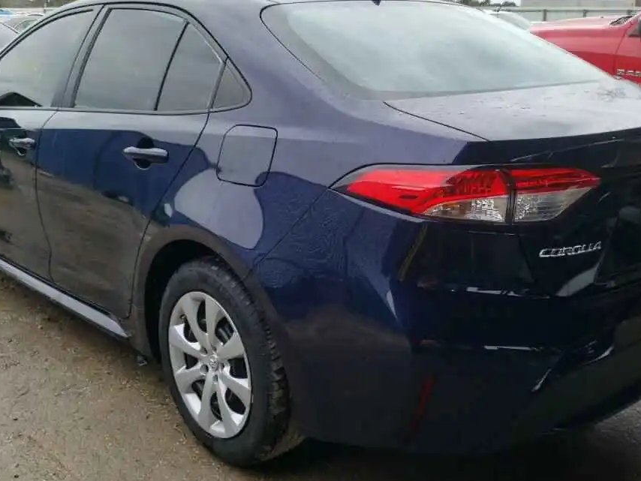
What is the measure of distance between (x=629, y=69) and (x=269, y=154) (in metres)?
5.49

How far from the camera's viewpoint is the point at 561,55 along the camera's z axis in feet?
10.2

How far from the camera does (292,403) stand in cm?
233

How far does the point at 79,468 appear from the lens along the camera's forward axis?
267 centimetres

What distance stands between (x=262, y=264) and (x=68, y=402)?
1.31 meters

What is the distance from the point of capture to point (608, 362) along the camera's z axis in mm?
2081

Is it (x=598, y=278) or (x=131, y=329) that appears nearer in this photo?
(x=598, y=278)

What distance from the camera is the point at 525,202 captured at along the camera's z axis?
1.93 metres

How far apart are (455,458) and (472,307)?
935 mm

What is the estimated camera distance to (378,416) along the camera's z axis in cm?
213

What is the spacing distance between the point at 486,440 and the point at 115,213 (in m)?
1.57

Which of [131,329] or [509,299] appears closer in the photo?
[509,299]

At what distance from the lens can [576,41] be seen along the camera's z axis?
23.9 ft

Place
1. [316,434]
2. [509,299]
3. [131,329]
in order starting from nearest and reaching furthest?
[509,299], [316,434], [131,329]

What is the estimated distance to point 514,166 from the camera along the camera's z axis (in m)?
1.93

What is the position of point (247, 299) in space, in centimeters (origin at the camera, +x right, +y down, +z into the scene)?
(-22, 18, 236)

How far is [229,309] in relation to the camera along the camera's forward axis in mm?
2413

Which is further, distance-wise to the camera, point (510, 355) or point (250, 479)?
point (250, 479)

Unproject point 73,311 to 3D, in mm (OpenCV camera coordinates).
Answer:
(-1024, 293, 3301)

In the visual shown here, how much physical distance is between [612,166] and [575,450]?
1155 mm

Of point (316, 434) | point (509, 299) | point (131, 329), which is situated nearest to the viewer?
point (509, 299)

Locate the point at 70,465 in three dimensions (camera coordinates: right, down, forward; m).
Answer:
(-0.84, 0.76, 2.69)

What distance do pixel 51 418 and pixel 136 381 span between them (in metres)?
0.40
